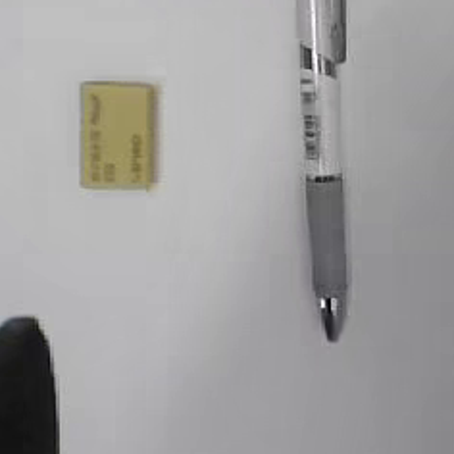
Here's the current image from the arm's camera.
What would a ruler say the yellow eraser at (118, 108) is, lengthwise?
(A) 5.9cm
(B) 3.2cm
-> B
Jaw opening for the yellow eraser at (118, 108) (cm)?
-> 2.2cm.
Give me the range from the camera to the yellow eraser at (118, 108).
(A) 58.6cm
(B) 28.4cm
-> B
